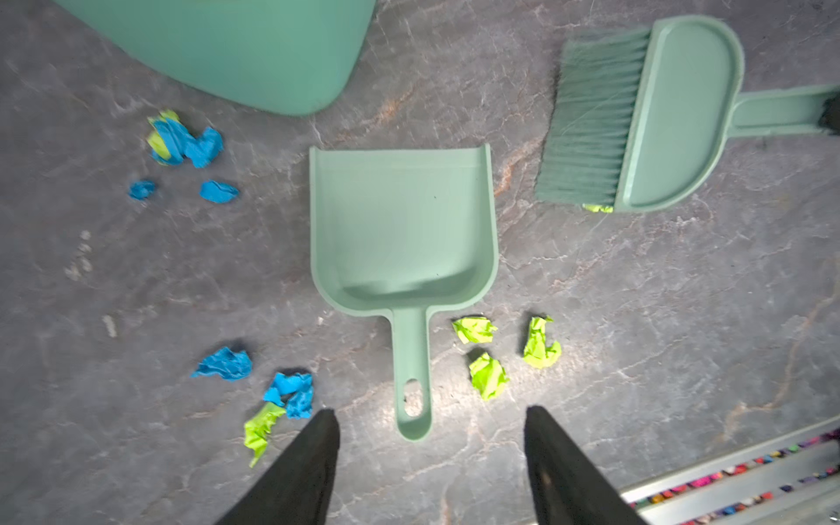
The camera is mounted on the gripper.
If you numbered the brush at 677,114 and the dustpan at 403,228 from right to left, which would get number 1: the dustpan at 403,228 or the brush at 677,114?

the brush

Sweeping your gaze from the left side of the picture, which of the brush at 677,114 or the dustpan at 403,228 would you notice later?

the brush

